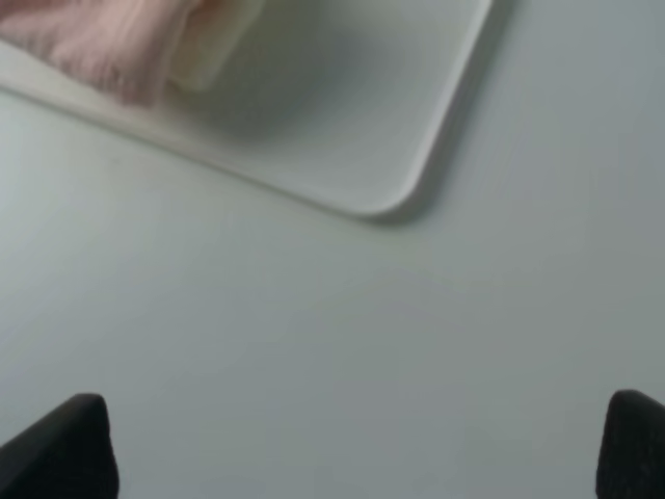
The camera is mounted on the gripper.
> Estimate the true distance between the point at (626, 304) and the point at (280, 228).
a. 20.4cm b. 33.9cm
a
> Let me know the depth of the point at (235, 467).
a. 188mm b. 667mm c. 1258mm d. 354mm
d
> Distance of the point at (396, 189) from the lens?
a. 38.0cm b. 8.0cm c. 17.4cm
a
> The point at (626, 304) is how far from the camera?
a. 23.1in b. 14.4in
b
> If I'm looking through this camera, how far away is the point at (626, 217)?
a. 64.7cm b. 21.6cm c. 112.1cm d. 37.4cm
d
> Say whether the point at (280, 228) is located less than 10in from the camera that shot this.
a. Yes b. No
b
